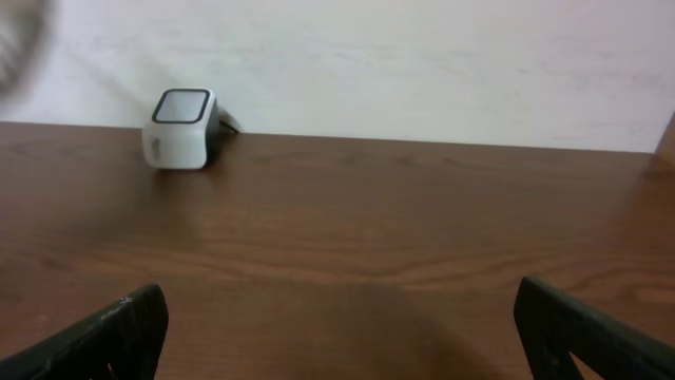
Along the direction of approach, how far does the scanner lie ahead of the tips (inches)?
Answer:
Close to 15.1 inches.
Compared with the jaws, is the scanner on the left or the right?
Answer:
Hmm, left.
